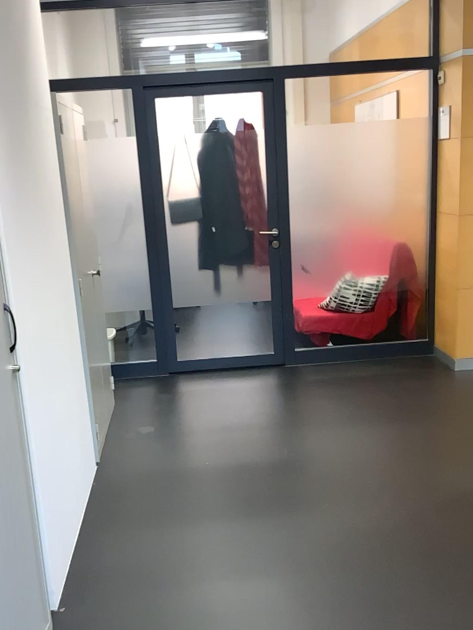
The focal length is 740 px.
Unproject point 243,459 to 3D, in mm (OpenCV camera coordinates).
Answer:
(38, 768, 3872)

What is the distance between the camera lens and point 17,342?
7.69ft

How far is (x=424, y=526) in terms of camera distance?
10.0ft

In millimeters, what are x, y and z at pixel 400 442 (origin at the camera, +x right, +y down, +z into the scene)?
(885, 692, 3980)

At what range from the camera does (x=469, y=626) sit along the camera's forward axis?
2.38 meters

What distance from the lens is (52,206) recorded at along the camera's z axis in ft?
10.5

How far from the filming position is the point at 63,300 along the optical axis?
3.37m

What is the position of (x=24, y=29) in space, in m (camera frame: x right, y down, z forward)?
(-0.84, -1.13, 3.00)

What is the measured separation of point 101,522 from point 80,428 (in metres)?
0.56

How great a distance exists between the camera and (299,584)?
2679 mm

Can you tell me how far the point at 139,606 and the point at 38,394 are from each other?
2.78ft

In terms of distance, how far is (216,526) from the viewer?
10.4ft

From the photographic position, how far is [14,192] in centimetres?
265

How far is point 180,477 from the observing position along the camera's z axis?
12.1 feet

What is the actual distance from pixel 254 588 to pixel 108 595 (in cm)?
54
